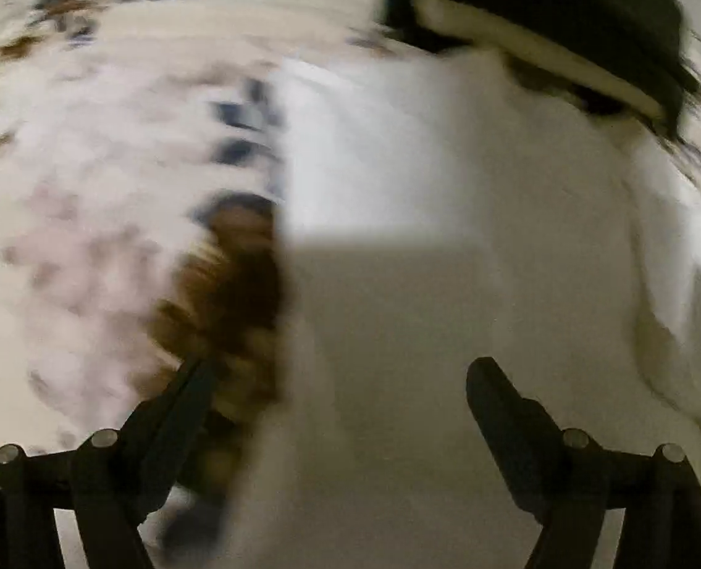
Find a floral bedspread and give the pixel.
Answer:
(45, 221)

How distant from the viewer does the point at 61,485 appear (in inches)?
2.15

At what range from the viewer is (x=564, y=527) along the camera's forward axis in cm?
4.9

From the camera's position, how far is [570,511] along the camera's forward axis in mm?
52

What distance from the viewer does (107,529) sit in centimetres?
4.5
